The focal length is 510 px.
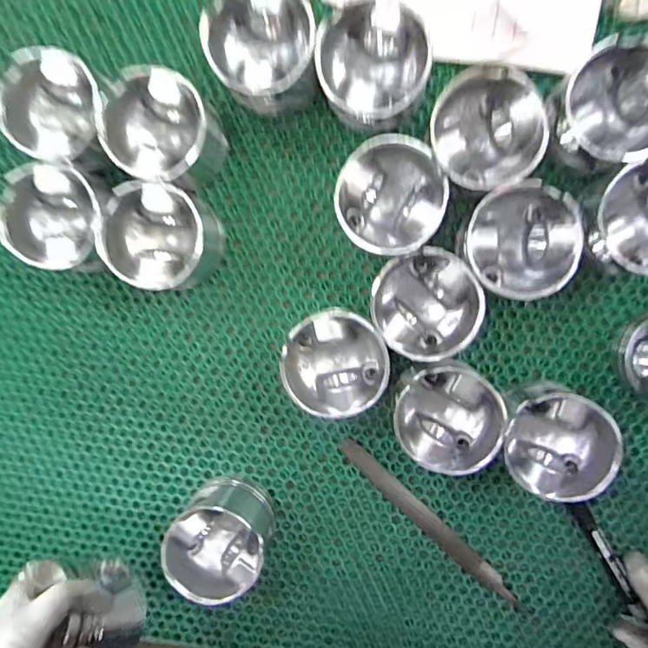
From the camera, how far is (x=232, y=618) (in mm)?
513

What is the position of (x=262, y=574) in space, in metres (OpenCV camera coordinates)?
(-0.060, 0.248, 0.505)

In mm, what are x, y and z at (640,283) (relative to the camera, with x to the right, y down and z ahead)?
(283, -36, 456)

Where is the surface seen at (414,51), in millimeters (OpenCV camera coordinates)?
(73, -219, 411)

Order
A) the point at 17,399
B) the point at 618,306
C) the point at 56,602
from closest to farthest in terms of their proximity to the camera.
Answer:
the point at 56,602 < the point at 618,306 < the point at 17,399

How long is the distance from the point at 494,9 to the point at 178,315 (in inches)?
15.40

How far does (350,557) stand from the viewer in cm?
49.6

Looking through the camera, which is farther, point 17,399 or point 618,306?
point 17,399

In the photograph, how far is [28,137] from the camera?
0.44 meters

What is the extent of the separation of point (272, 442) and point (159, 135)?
30.1 centimetres

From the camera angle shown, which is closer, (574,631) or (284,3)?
(284,3)

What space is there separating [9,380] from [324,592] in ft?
1.24

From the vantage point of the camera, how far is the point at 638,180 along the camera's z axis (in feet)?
1.35

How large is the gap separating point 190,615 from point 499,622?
0.993ft

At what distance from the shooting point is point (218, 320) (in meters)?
0.49

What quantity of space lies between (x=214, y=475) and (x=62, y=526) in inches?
6.57

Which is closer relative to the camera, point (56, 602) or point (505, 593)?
point (56, 602)

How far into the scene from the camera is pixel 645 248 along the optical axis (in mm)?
414

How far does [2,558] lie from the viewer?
1.728 ft

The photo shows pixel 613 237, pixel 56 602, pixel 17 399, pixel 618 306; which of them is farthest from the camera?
pixel 17 399

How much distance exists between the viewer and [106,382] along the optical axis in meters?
0.51

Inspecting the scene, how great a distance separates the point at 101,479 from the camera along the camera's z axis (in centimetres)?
50.8

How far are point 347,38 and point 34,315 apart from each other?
387mm
